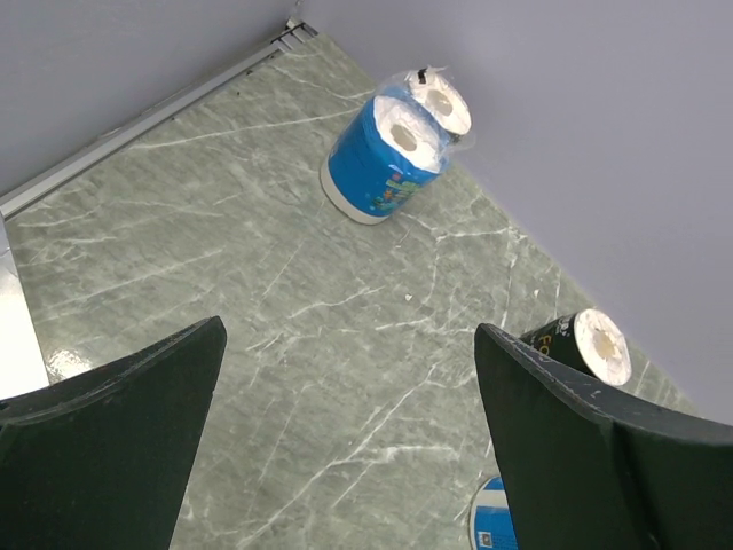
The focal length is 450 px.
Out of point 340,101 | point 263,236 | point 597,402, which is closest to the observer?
point 597,402

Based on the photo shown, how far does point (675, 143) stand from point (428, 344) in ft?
1.307

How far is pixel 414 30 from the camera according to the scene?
1.988ft

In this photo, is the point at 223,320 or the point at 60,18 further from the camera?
the point at 223,320

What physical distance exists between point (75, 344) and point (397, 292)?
0.330 metres

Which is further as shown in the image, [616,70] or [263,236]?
[616,70]

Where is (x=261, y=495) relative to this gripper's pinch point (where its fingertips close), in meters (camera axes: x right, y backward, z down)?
(-0.081, -0.225, 0.165)

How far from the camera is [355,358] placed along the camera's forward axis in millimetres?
473

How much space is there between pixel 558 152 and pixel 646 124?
0.361ft

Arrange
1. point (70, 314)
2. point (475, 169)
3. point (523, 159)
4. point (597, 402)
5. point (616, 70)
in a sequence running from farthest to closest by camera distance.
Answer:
1. point (475, 169)
2. point (523, 159)
3. point (616, 70)
4. point (70, 314)
5. point (597, 402)

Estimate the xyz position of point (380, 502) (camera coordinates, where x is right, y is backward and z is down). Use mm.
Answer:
(15, -426, 215)

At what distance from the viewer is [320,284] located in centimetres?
48.6

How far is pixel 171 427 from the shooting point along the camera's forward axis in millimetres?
112

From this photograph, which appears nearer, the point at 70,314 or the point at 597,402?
the point at 597,402

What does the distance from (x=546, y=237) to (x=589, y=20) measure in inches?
12.58

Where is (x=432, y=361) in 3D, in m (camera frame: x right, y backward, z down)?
(0.079, -0.526, 0.098)

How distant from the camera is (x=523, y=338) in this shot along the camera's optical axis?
0.612m

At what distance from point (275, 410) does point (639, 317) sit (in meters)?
0.644

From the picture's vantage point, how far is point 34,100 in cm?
33.0

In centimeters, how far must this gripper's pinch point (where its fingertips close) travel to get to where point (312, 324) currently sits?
31.8

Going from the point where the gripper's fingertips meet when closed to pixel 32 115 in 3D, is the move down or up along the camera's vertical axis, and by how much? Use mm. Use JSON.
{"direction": "up", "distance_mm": 142}

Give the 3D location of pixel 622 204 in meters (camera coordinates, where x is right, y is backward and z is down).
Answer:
(0.369, -0.636, -0.105)

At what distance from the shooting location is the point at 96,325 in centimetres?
35.9

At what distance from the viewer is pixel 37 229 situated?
1.189ft

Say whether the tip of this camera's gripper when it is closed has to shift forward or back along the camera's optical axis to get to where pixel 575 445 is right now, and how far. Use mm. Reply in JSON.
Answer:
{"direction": "back", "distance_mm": 73}

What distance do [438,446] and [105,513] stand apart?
442mm

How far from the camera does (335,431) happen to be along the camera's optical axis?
43.0 cm
